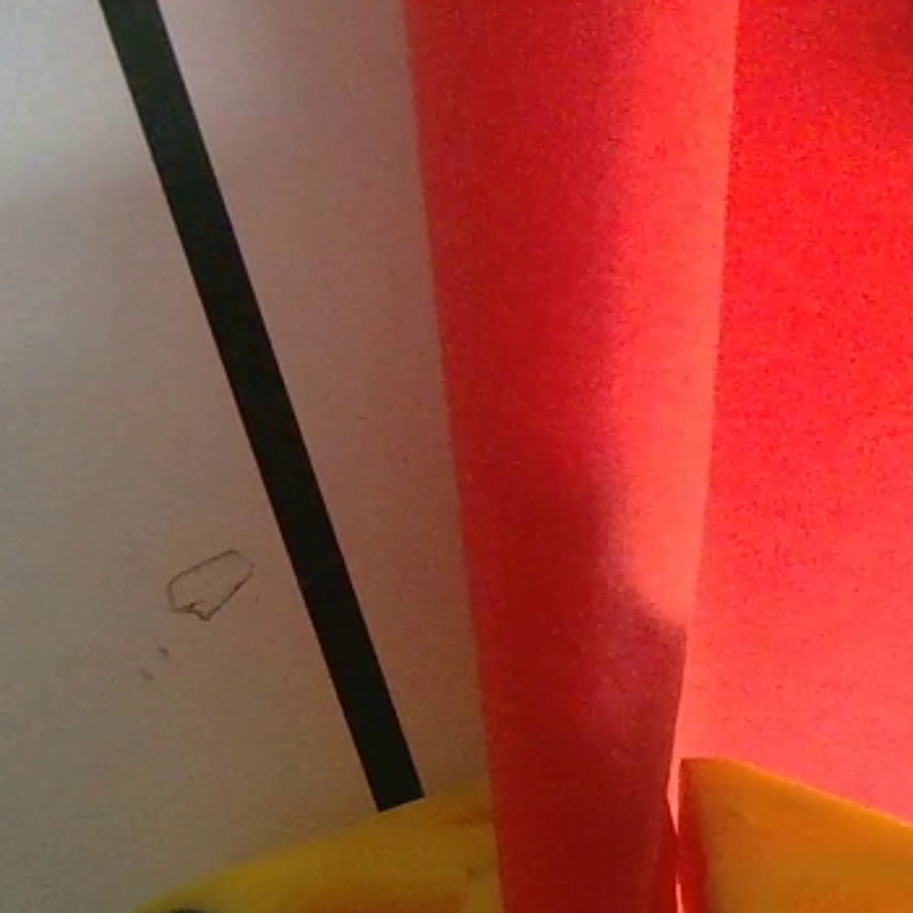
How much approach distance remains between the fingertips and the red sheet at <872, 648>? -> 17 millimeters
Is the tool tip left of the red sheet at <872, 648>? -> yes
